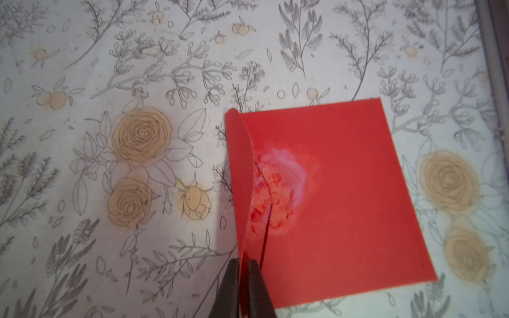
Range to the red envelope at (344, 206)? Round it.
Estimated at 4 in.
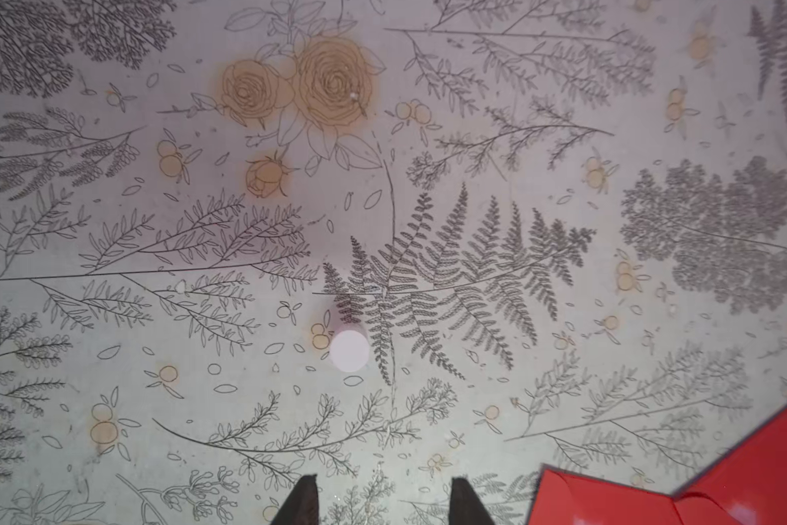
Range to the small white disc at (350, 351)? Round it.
Estimated at 6 in.
